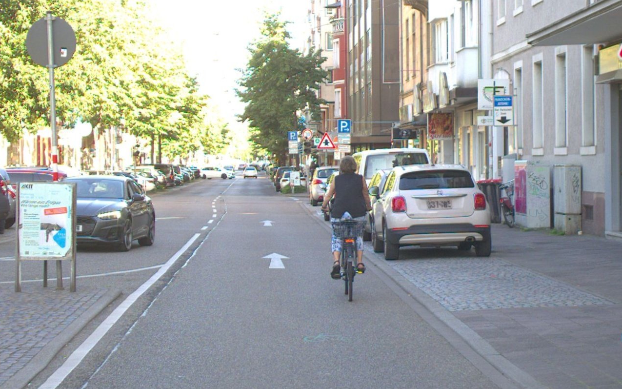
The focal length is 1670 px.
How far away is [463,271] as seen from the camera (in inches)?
975

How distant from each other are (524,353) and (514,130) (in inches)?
1255

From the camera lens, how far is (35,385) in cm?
1184

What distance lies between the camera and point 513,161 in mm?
45894

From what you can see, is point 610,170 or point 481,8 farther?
point 481,8

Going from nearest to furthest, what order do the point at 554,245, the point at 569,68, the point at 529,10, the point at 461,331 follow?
1. the point at 461,331
2. the point at 554,245
3. the point at 569,68
4. the point at 529,10

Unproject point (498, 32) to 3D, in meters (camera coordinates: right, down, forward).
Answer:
(5.26, -4.49, 46.83)

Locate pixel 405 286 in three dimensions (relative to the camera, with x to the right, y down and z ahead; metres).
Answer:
(1.29, 1.24, 22.78)

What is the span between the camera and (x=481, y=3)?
49.7 metres

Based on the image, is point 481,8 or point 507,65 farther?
point 481,8

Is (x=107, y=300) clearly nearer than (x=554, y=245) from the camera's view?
Yes

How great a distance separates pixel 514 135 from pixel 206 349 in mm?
32323

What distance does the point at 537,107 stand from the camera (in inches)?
1655

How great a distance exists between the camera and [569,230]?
34.5 meters

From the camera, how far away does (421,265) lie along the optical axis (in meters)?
26.8

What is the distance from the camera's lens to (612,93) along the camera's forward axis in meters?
32.1

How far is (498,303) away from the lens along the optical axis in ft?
62.2

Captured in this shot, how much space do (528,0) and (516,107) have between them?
3812 millimetres

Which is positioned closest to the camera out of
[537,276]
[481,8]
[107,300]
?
[107,300]

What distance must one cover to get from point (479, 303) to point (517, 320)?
6.17 feet

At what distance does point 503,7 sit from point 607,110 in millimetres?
13708

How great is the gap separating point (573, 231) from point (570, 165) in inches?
105

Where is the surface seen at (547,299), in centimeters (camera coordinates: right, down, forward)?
(274, 121, 1938)
